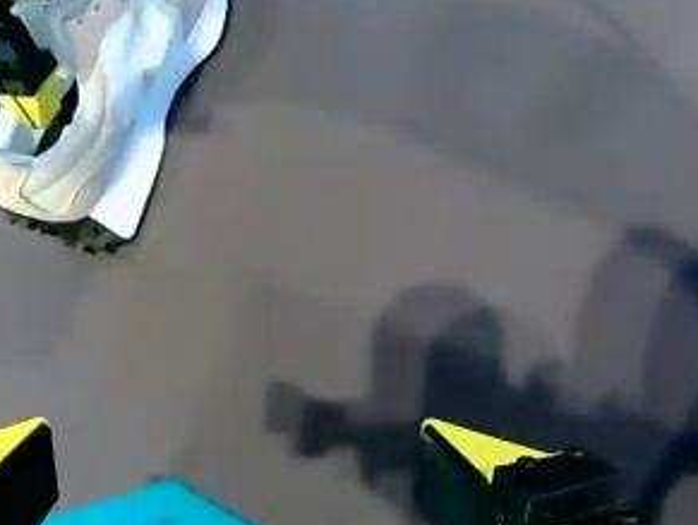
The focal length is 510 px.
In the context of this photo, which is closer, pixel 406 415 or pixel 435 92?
pixel 406 415

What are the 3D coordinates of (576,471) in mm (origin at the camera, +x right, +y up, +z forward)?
(44, -38, 82)

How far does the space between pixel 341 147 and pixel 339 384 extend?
0.459 ft

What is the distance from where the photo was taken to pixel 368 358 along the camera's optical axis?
0.913ft

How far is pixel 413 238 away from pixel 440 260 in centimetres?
1.9

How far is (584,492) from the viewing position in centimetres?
7.5

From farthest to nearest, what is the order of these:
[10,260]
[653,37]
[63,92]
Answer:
1. [10,260]
2. [653,37]
3. [63,92]

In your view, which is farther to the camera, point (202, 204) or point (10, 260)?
point (10, 260)

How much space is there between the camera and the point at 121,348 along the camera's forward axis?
0.312m

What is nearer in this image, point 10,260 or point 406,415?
point 406,415

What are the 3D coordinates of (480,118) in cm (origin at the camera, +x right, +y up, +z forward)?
(8.1, 8.3, 28.8)

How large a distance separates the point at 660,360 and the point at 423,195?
17.0 centimetres

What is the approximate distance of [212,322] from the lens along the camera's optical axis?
11.86 inches

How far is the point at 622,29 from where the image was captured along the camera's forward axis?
0.277 meters

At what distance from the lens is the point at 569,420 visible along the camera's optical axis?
249 mm

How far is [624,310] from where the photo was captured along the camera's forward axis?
25.3cm

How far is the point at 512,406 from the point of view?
25.7cm

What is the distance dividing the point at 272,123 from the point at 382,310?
5.46 inches

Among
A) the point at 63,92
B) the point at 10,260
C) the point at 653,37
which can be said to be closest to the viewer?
the point at 63,92

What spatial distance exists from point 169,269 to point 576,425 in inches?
10.44

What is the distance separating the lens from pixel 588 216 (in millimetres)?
266

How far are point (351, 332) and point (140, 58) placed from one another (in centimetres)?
21.0

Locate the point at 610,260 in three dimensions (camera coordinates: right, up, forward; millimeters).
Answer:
(149, 0, 259)
